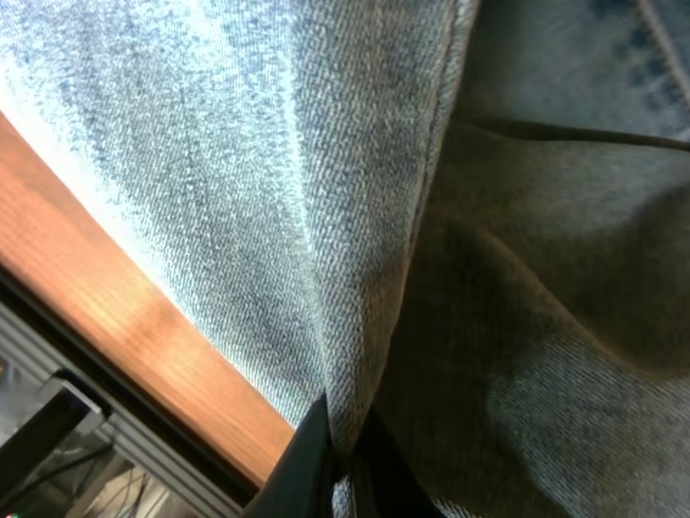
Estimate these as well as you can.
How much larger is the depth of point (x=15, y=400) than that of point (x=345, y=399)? 86.7 centimetres.
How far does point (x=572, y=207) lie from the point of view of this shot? 15.5 centimetres.
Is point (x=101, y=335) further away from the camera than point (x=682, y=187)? Yes.
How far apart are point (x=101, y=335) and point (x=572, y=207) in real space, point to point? 28.5 centimetres.
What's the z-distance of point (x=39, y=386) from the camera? 31.7 centimetres.
